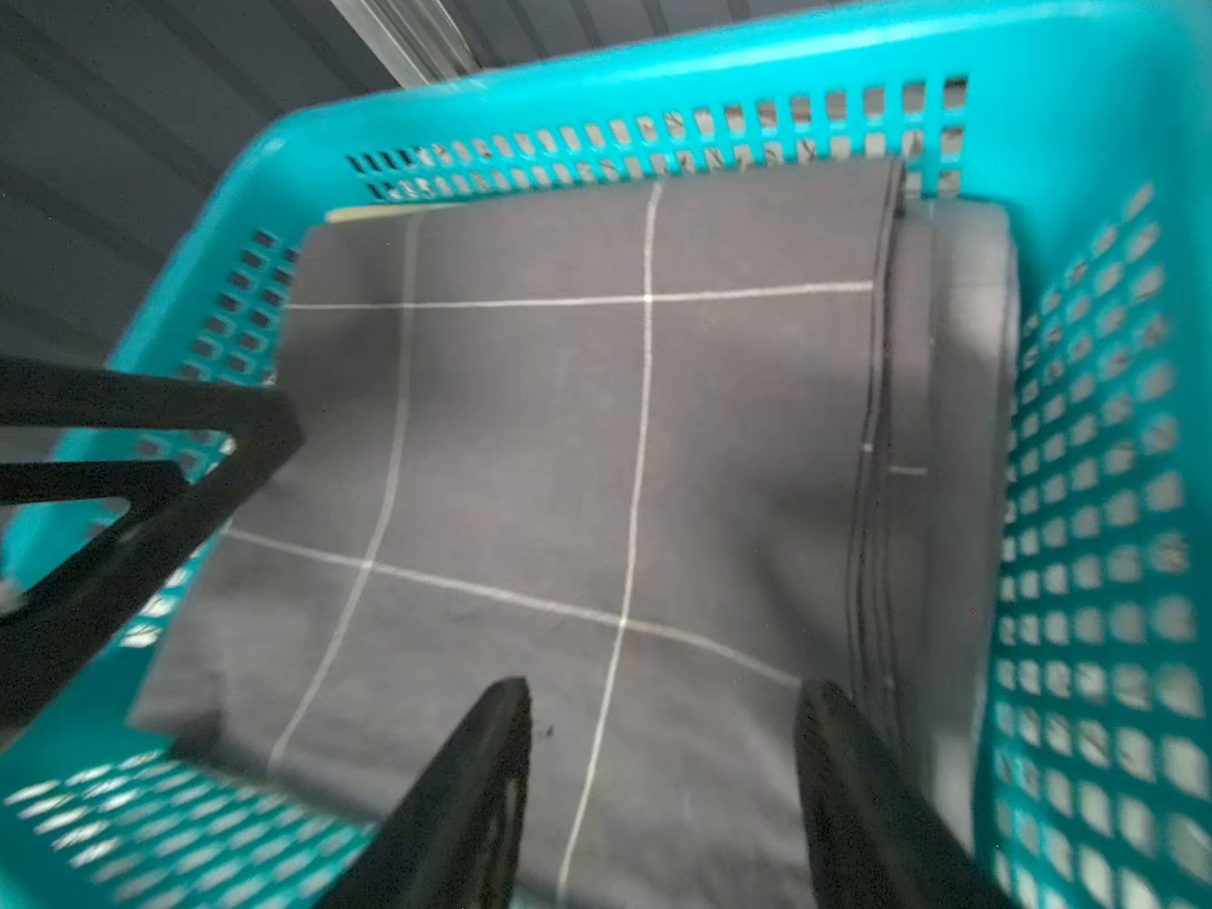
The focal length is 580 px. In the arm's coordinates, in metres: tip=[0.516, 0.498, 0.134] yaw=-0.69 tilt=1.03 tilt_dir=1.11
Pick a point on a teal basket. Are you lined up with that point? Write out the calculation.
Teal basket: at (1133, 77)
Going straight down, the gripper lands at: (760, 726)
Gap right in the picture ≈ 0.106 m
Gap up in the picture ≈ 0.118 m
Picture right, in the arm's axes = (cos(yaw), sin(yaw)) = (cos(-0.69), sin(-0.69)) = (0.771, -0.637)
Picture up, in the arm's axes = (-sin(yaw), cos(yaw)) = (0.637, 0.771)
Move = gap right × picture right + gap up × picture up = 0.106 × (0.771, -0.637) + 0.118 × (0.637, 0.771) = (0.157, 0.023) m
New position = tip + move = (0.516, 0.498) + (0.157, 0.023) = (0.673, 0.521) m
Distance to move = √(0.157² + 0.023²) = 0.159 m
Lined up (within 0.02 m)? 0.159 ≥ 0.02, so no
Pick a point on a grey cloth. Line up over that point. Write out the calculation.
Grey cloth: at (438, 569)
Going straight down, the gripper lands at: (760, 726)
Gap right in the picture ≈ -0.096 m
Gap up in the picture ≈ 0.039 m
Picture right, in the arm's axes = (cos(yaw), sin(yaw)) = (cos(-0.69), sin(-0.69)) = (0.771, -0.637)
Picture up, in the arm's axes = (-sin(yaw), cos(yaw)) = (0.637, 0.771)
Move = gap right × picture right + gap up × picture up = -0.096 × (0.771, -0.637) + 0.039 × (0.637, 0.771) = (-0.049, 0.091) m
New position = tip + move = (0.516, 0.498) + (-0.049, 0.091) = (0.467, 0.589) m
Distance to move = √((-0.049)² + 0.091²) = 0.103 m
Lined up already (within 0.02 m)? 0.103 ≥ 0.02, so no
